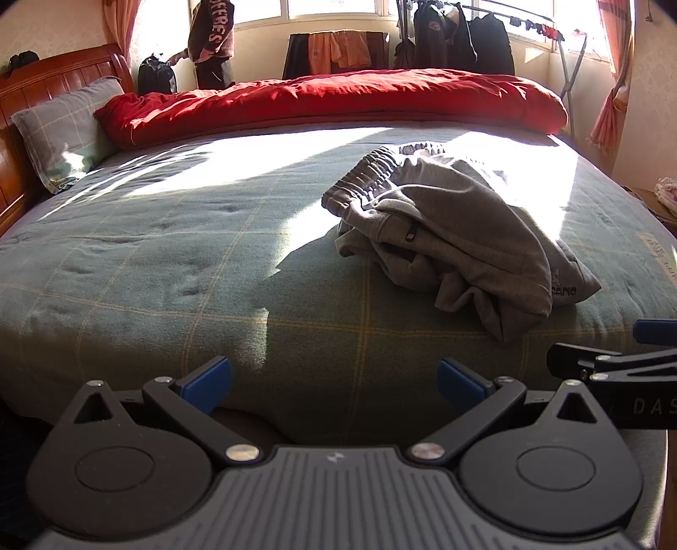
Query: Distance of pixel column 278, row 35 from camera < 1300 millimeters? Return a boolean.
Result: false
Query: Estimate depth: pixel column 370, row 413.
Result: approx. 246 millimeters
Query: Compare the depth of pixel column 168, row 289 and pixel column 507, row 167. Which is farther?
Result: pixel column 507, row 167
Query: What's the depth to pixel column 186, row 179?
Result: approx. 570 millimeters
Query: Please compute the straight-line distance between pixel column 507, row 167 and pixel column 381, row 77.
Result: approx. 649 millimeters
